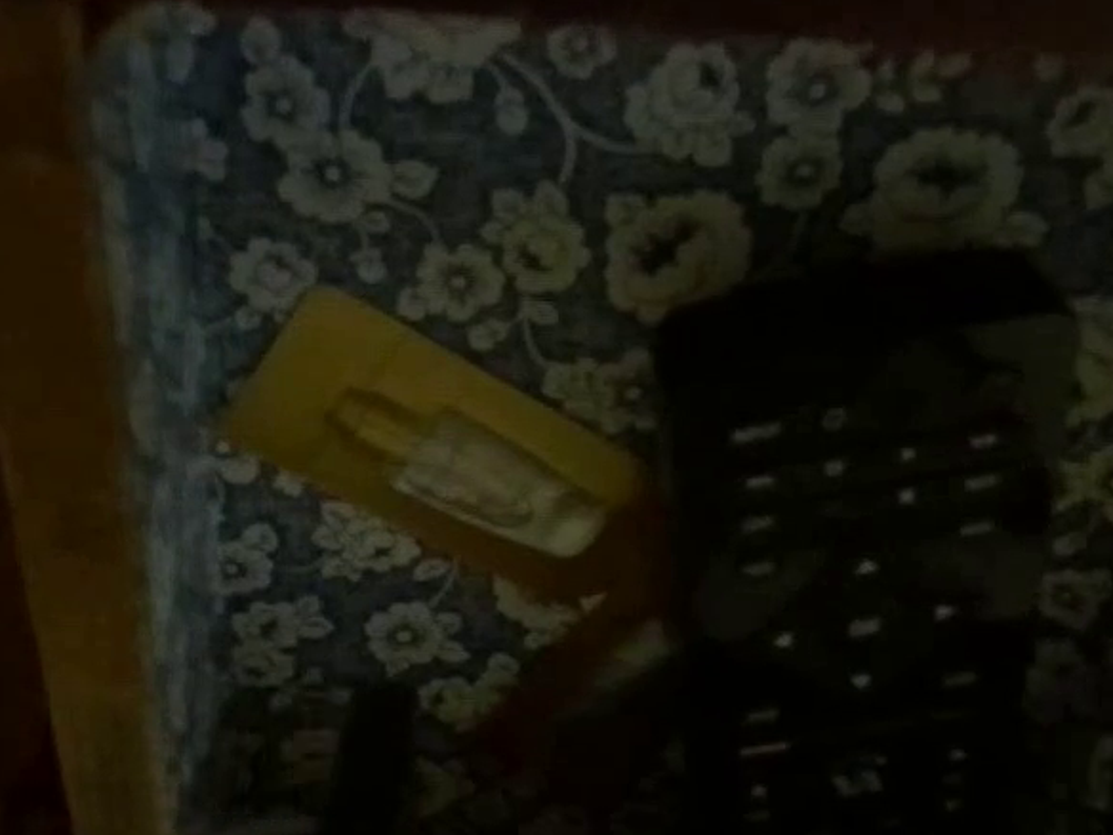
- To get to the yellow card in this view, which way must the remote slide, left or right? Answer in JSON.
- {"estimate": "left"}
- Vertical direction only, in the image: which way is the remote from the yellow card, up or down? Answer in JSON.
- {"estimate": "down"}
